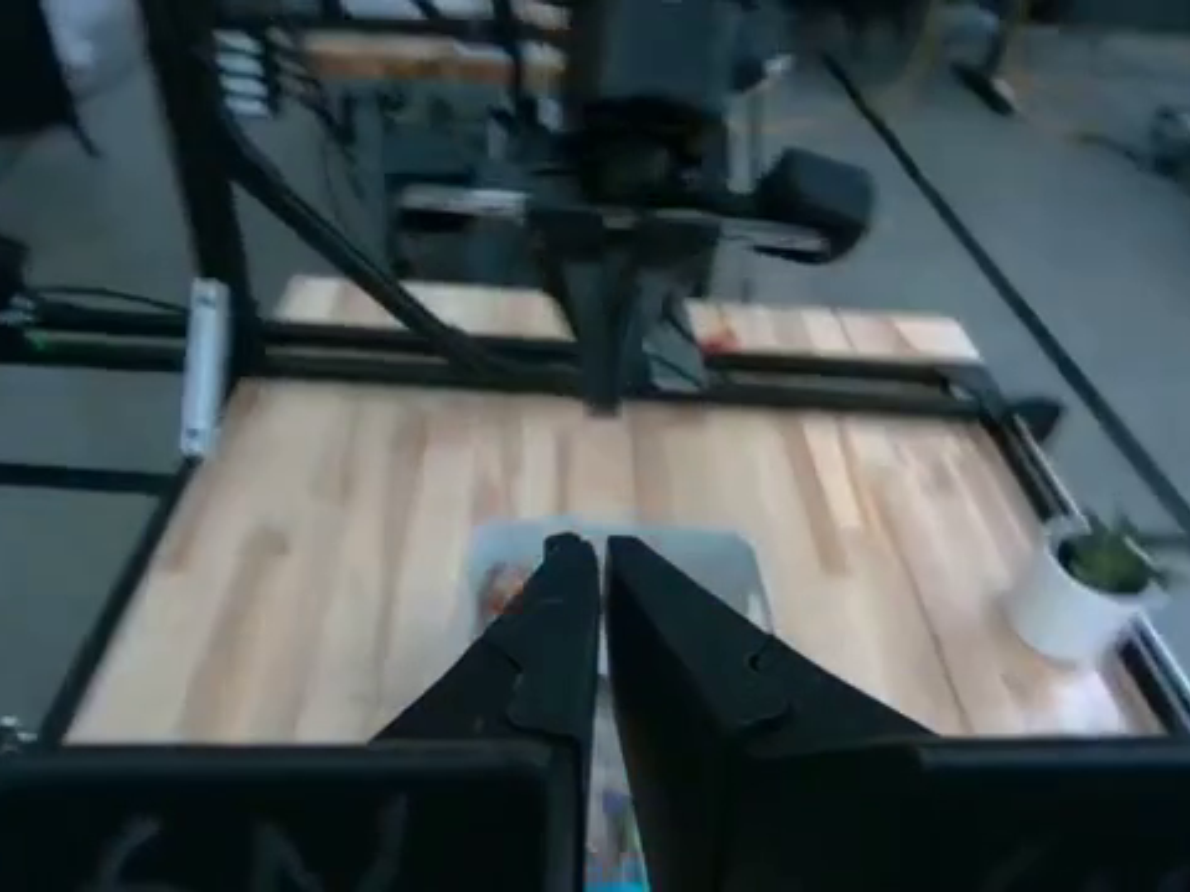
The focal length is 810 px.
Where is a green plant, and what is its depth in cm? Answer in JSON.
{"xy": [1106, 561], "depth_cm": 55.5}
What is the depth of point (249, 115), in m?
1.717
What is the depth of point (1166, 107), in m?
4.138
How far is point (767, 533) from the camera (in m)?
0.665
